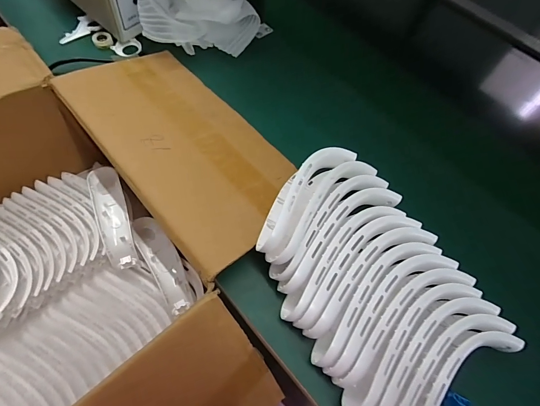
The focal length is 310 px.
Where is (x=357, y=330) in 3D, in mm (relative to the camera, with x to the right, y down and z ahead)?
(92, 133, 323)

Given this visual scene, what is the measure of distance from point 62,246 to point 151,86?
12.17 inches

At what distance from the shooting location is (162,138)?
1.408 ft

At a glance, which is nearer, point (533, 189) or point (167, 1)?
point (167, 1)

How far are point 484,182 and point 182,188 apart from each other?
0.788m

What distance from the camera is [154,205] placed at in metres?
0.376

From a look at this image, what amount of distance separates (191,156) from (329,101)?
12.44 inches

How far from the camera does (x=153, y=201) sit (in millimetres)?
378

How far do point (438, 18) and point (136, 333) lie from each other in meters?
1.382

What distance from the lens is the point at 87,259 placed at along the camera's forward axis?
1.698 feet

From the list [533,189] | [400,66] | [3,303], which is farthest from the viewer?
[400,66]

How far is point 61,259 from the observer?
0.520 meters

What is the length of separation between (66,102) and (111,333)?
0.365 m

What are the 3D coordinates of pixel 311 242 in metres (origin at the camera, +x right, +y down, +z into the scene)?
(0.048, 0.045, 0.358)

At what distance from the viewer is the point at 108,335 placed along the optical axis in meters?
0.506

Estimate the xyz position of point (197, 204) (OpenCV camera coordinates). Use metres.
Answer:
(-0.090, 0.002, 0.383)

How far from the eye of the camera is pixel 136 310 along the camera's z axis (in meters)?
0.523

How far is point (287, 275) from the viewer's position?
347 millimetres

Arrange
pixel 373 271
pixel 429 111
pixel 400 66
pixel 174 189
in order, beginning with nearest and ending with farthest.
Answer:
pixel 373 271 < pixel 174 189 < pixel 429 111 < pixel 400 66

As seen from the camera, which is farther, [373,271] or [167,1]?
[167,1]

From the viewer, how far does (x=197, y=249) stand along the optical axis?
1.165ft

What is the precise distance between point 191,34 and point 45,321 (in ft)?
1.764

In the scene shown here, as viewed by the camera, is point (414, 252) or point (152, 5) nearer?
point (414, 252)
